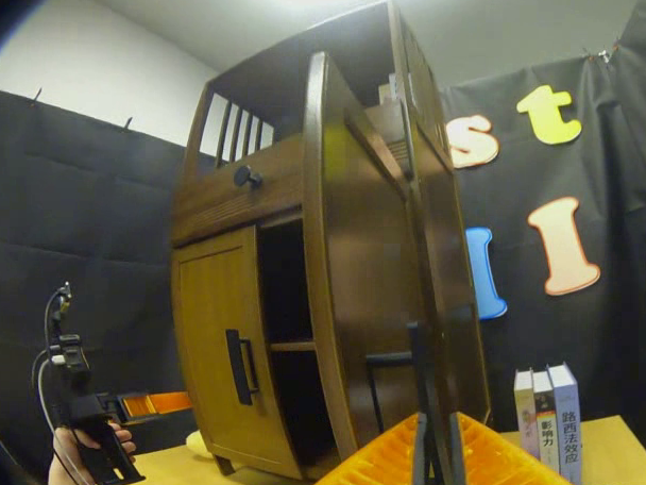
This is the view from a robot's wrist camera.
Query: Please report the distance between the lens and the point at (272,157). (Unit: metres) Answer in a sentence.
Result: The depth is 0.586 meters.
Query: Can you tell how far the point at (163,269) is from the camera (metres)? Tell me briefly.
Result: Approximately 1.367 meters.
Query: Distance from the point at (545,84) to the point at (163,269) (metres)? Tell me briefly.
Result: Somewhere around 1.673 meters.
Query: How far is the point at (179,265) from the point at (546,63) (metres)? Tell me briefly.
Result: Best guess: 1.335 meters.
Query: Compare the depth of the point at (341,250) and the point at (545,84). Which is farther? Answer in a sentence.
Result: The point at (545,84) is the farther one.
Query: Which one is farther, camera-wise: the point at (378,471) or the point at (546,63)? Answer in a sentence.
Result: The point at (546,63) is the more distant one.
